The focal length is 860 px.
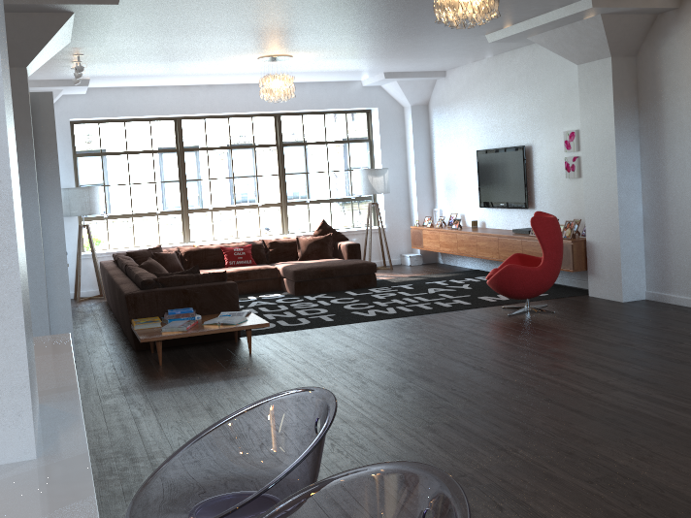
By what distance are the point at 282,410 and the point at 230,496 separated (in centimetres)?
23

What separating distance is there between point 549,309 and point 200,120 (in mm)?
6730

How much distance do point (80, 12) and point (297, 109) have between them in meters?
6.82

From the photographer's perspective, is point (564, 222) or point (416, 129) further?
point (416, 129)

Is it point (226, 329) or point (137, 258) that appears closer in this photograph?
point (226, 329)

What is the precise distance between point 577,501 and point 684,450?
2.91 ft

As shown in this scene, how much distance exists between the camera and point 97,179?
1276 centimetres

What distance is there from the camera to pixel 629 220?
8.90m

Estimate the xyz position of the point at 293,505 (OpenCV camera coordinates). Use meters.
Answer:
(-0.09, 0.45, 1.58)

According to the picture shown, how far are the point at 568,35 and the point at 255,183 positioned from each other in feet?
20.0

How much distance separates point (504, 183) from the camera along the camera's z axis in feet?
37.7

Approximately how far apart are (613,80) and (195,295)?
4.74 meters

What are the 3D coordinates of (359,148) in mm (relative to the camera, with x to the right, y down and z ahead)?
(231, -1807, 14046)

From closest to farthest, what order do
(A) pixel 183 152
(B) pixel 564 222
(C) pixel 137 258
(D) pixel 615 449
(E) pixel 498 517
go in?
(E) pixel 498 517, (D) pixel 615 449, (B) pixel 564 222, (C) pixel 137 258, (A) pixel 183 152

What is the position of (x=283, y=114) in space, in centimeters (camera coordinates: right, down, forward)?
(-98, -229, 1362)

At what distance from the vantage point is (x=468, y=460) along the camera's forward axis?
4.49m

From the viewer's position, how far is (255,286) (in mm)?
11565

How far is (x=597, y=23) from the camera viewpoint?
27.4ft

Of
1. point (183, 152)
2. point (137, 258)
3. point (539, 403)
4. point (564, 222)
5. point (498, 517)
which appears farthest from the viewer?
point (183, 152)

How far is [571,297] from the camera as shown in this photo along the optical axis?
9.50 metres

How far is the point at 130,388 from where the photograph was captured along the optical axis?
6.62 metres

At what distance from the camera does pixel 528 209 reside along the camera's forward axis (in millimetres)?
11105

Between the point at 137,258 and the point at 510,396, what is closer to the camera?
the point at 510,396
